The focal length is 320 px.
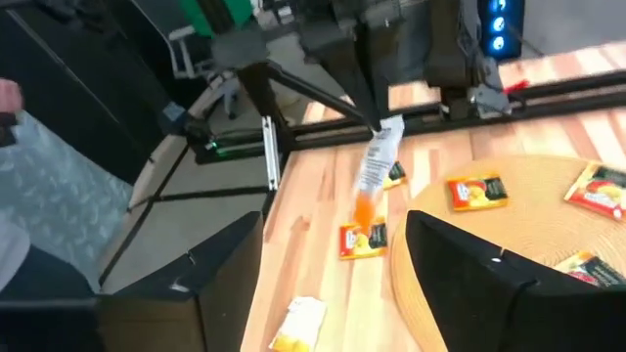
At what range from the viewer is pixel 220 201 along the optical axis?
210.7cm

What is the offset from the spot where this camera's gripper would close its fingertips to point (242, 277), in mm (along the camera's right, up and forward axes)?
(-29, -9, -26)

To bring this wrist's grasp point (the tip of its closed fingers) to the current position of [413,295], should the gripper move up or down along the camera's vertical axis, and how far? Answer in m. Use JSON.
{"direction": "down", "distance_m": 0.144}

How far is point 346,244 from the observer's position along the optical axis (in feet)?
1.685

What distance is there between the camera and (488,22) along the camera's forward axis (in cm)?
187.1

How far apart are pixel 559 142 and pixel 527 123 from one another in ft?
0.207

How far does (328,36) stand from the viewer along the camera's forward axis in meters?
0.210

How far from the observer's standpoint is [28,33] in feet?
6.408

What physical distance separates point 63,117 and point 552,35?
10.652 ft

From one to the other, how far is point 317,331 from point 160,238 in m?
1.920

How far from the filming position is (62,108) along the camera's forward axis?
206.5 centimetres

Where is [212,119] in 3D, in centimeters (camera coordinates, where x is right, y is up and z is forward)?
(-92.1, 50.8, 299.3)

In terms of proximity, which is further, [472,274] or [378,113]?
[378,113]

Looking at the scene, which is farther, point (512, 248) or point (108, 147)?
point (108, 147)

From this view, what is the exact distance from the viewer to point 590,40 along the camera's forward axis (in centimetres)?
188.5

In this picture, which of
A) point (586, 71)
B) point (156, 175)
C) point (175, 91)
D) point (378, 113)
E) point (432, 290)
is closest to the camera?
point (432, 290)

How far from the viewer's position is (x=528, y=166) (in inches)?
19.14

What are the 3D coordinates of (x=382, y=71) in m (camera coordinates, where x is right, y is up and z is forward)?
(0.051, 0.072, 0.223)

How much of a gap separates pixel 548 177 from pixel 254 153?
59.1 centimetres

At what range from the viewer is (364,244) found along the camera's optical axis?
50.1cm

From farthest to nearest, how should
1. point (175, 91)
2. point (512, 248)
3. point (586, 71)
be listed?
point (175, 91) → point (586, 71) → point (512, 248)

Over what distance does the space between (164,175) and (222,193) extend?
2.524ft

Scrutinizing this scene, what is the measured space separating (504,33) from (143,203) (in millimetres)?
2725

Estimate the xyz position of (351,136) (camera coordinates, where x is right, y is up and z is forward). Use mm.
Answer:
(88, 80, 680)

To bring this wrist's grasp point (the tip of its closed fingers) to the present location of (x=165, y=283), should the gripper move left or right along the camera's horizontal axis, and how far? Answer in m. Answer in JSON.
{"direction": "left", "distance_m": 0.038}

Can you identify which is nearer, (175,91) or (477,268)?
(477,268)

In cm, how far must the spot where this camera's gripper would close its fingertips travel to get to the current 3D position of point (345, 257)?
40.7
